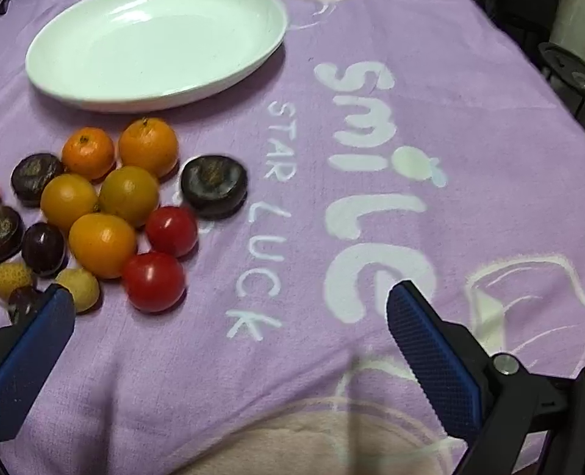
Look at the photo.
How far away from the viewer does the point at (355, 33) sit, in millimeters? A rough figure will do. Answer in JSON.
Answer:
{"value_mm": 355}
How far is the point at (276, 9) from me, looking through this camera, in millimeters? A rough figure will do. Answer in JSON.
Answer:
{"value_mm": 315}
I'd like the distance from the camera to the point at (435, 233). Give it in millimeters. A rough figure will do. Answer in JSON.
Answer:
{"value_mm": 224}
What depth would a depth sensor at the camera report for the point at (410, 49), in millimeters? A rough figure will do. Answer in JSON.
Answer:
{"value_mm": 345}
